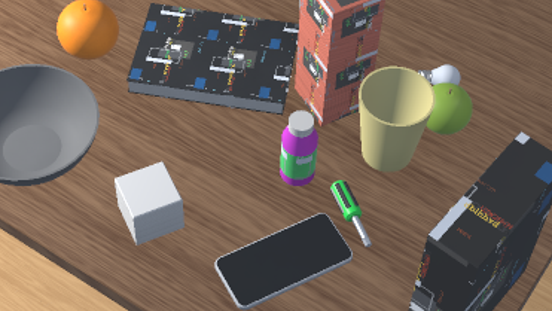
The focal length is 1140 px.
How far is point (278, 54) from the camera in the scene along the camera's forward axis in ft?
4.919

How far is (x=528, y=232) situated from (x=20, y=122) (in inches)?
25.61

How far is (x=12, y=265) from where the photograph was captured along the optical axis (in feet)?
7.620

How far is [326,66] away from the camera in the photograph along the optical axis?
4.480 feet

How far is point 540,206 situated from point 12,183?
0.606 meters

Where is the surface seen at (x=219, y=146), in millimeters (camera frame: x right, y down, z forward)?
(-72, -11, 1438)

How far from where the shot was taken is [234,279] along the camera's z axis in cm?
131.8

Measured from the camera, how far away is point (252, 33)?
4.985ft

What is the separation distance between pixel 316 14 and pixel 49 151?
1.237 feet

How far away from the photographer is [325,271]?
1.329m

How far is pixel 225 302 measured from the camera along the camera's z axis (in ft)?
4.294

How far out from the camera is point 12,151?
142.0cm

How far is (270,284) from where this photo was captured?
1315mm

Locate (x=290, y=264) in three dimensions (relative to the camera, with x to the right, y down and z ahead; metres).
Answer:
(0.017, 0.127, 1.332)

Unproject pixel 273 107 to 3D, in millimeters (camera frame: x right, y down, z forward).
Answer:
(-4, -61, 1464)
